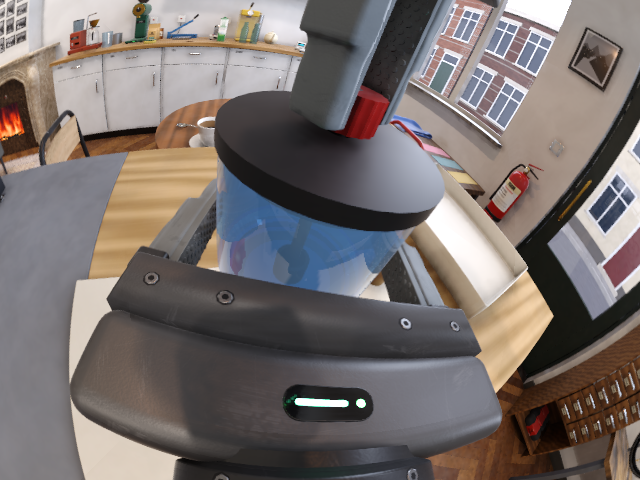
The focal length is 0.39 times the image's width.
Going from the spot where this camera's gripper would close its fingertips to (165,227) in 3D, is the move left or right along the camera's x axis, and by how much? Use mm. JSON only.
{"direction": "left", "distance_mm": 53}

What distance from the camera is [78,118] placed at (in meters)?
1.297

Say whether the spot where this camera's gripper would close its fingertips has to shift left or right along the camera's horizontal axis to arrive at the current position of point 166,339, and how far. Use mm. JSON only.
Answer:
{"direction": "left", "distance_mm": 23}

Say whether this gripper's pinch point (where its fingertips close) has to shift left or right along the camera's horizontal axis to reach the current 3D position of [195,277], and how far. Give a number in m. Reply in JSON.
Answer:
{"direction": "left", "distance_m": 0.023}

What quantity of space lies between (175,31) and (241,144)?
113.25 inches

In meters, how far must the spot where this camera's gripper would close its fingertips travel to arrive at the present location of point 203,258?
0.209

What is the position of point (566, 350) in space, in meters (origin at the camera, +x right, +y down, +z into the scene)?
(1.748, 0.784, 1.006)

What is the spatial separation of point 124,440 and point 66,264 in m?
0.241

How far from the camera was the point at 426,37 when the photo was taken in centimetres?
6.8

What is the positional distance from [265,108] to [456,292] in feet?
1.333

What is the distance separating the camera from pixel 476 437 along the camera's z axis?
0.041m

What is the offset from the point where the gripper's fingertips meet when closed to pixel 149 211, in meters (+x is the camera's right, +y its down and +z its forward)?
(-0.251, -0.026, 0.165)

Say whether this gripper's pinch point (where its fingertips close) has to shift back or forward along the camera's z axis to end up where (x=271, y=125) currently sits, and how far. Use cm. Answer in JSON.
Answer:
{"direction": "back", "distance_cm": 6.9}

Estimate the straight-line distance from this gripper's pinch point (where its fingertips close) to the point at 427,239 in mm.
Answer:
337

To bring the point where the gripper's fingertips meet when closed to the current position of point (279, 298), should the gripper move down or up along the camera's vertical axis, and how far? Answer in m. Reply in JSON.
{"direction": "down", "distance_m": 0.033}

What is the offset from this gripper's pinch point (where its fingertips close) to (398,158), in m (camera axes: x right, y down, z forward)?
(0.042, -0.016, -0.056)

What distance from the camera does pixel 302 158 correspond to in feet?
0.236

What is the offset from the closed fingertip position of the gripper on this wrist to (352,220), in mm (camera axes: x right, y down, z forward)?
(18, 12, -84)

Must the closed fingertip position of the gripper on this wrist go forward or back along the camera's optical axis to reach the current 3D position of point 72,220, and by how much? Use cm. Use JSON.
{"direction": "forward", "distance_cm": 10.1}

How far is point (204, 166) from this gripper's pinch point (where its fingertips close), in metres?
0.362
